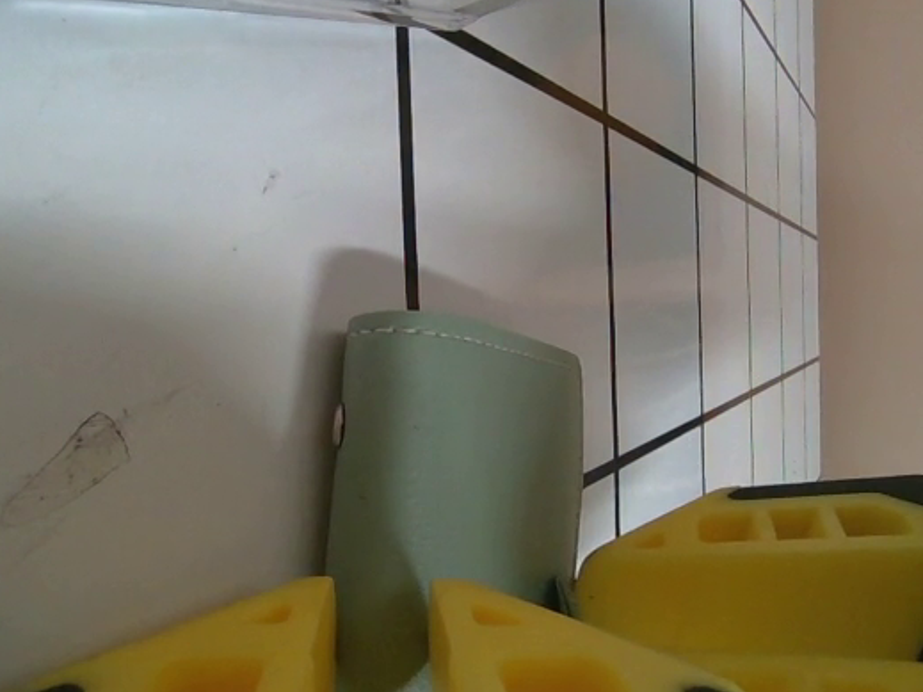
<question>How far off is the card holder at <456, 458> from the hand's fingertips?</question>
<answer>Around 0.9 inches, I'd say.</answer>
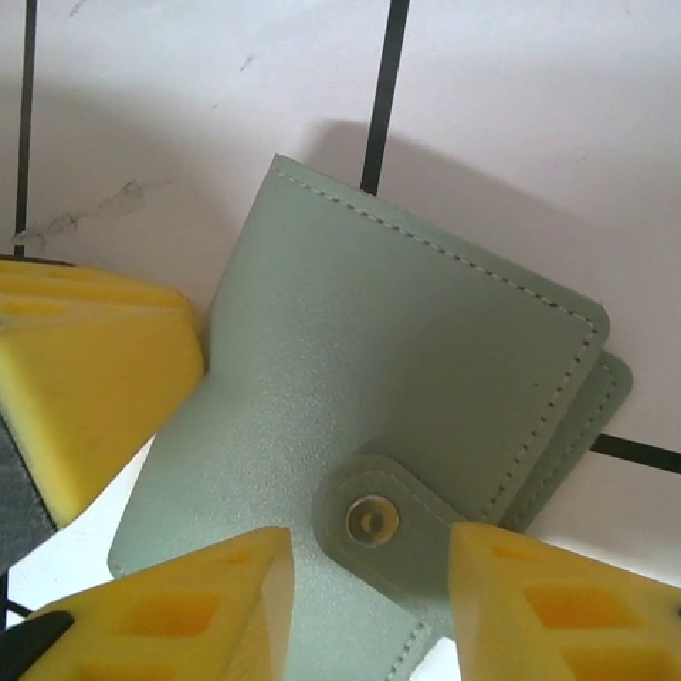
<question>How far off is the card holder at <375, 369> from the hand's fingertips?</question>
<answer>Around 1.3 inches, I'd say.</answer>
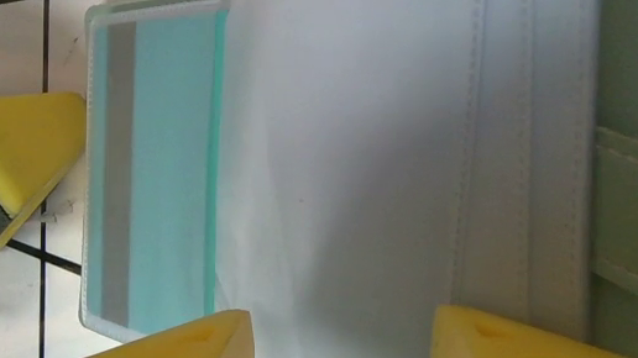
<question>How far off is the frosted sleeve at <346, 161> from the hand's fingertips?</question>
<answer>Around 1.3 inches, I'd say.</answer>
